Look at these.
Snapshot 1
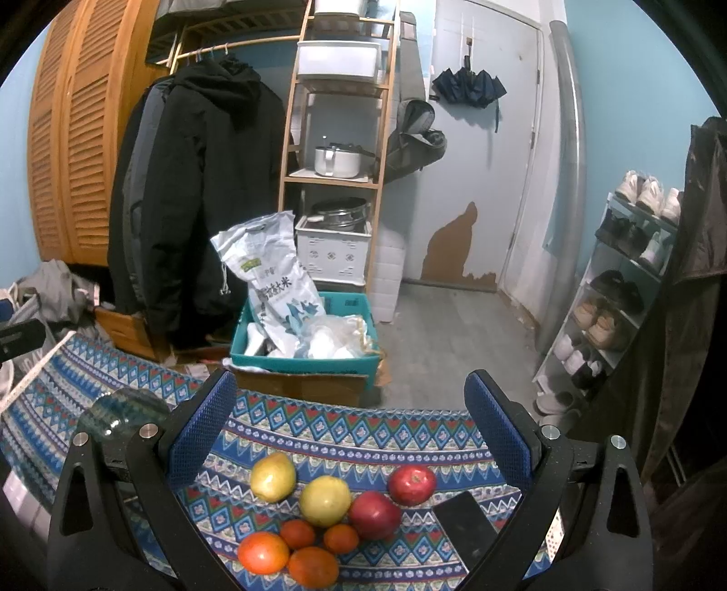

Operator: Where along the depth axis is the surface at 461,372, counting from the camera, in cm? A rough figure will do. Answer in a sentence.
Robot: It's about 112 centimeters away.
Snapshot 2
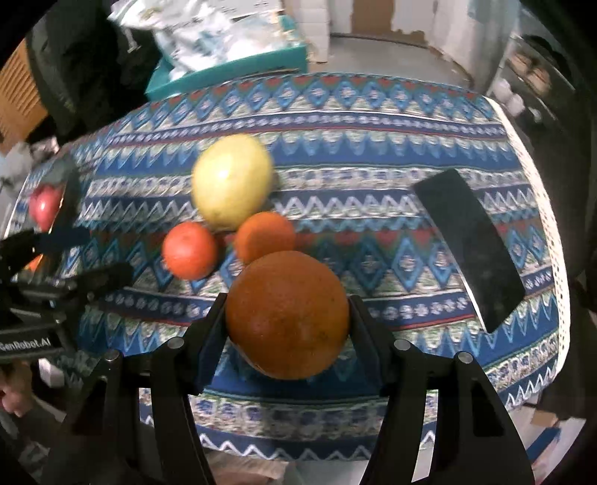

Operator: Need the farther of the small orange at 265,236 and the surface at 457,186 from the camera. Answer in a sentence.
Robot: The surface at 457,186 is further.
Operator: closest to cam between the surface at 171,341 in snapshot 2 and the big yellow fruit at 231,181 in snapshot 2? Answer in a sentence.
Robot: The surface at 171,341 in snapshot 2 is closest.
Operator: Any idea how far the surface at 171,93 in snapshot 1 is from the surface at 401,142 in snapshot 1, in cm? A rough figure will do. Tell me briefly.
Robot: About 69 centimeters.
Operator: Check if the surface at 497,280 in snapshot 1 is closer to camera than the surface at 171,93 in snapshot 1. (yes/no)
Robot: no
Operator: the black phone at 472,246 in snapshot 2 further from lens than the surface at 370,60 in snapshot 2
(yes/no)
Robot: no
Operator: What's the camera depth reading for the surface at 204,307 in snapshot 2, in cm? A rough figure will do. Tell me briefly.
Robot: Roughly 18 centimeters.
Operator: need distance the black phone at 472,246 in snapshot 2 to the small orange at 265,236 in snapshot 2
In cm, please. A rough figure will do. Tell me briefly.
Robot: About 18 centimeters, straight-line.
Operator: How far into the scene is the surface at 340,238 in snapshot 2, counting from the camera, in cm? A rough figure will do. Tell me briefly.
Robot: About 19 centimeters.
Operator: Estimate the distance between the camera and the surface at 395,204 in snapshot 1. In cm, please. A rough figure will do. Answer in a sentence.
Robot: The camera is 110 centimeters from the surface at 395,204 in snapshot 1.
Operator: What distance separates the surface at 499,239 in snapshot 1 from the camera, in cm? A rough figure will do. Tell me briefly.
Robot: Somewhere near 163 centimeters.
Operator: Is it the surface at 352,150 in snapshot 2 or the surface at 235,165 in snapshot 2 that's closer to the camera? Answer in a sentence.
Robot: The surface at 235,165 in snapshot 2 is nearer.
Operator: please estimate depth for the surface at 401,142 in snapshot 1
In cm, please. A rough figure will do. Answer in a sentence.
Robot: I'd say 75 centimeters.
